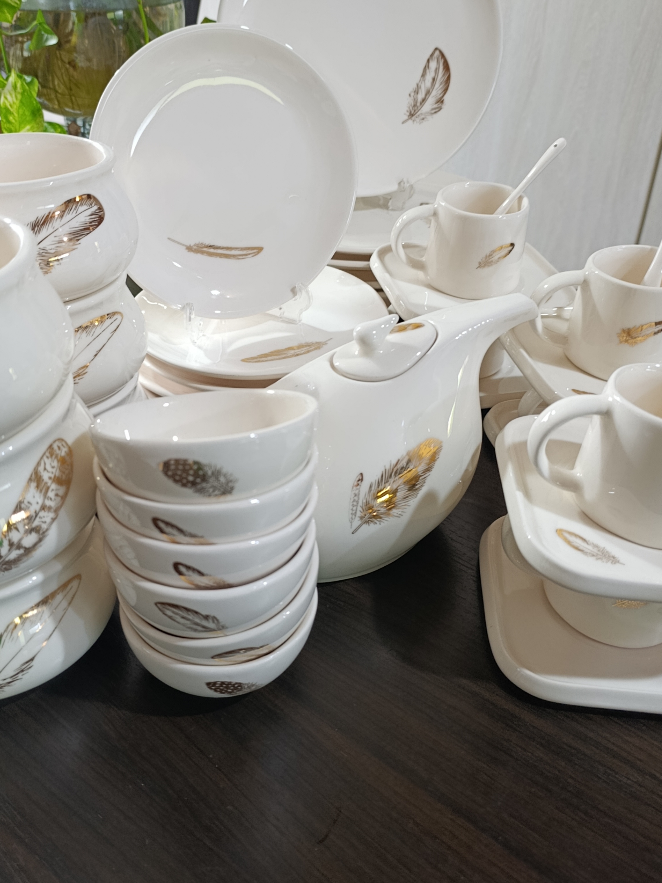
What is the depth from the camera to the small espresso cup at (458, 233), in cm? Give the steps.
Edge pixels: (390, 240), (525, 240)
Real size across the line of sight ≈ 9.3 cm
Size in pixels = 525 - 390 = 135 px
Focal length ≈ 790 px
Depth = focal length × real size / size in pixels = 790 × 9.3 / 135 = 54.4 cm
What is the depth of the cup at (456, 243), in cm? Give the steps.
Edge pixels: (390, 240), (525, 240)
Real size across the line of sight ≈ 9.3 cm
Size in pixels = 525 - 390 = 135 px
Depth = focal length × real size / size in pixels = 790 × 9.3 / 135 = 54.4 cm
